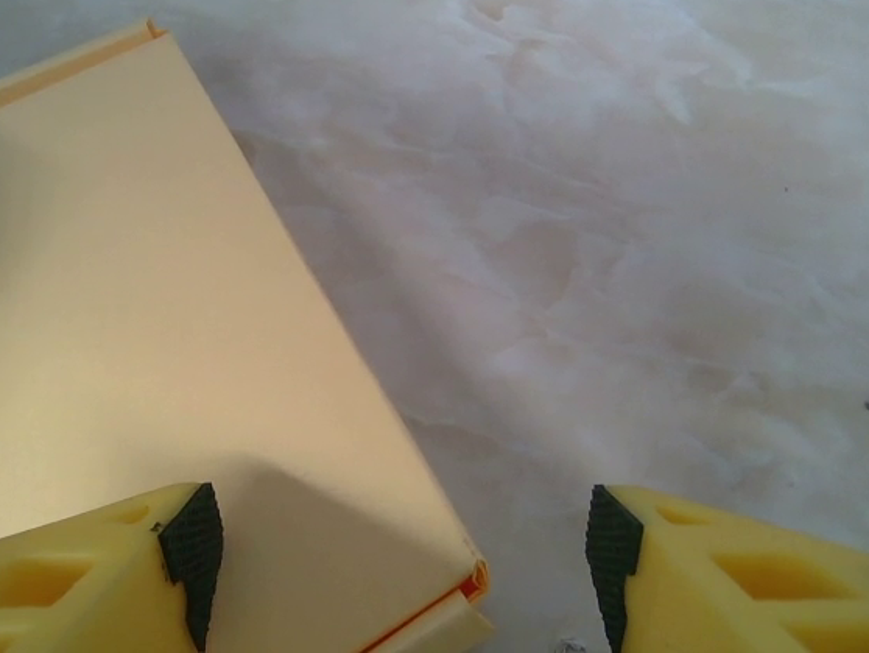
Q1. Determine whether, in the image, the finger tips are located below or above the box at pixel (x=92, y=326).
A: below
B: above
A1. A

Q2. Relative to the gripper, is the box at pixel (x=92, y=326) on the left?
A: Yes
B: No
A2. A

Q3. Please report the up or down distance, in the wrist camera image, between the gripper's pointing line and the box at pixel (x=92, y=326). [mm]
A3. Up 17 mm.

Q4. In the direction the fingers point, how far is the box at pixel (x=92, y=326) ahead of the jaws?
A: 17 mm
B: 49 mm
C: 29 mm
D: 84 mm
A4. C

